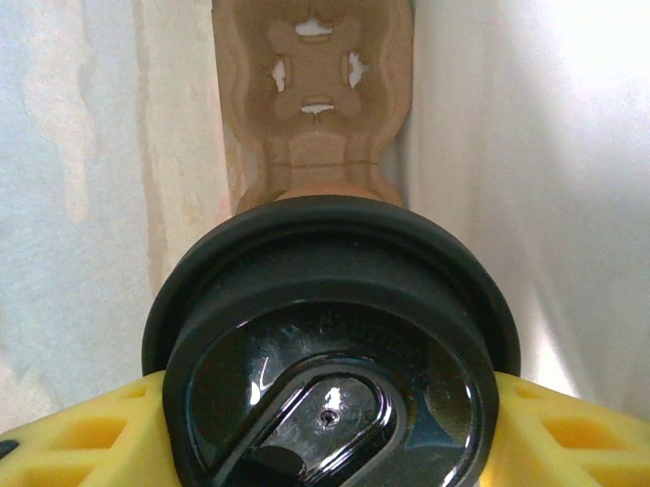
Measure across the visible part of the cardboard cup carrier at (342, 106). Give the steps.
Actual size ~ 11.0 cm
Edges: (220, 106), (410, 106)
Size in pixels = 410 - 220 = 190 px
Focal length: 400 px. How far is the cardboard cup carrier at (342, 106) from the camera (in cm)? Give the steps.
Depth = focal length * actual size / size in pixels = 400 * 11.0 / 190 = 23.2 cm
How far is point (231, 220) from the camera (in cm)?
8.4
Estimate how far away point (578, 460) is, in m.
0.058
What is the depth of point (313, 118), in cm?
24.9
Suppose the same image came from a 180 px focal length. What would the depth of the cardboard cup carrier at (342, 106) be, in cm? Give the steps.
Depth = focal length * actual size / size in pixels = 180 * 11.0 / 190 = 10.4 cm
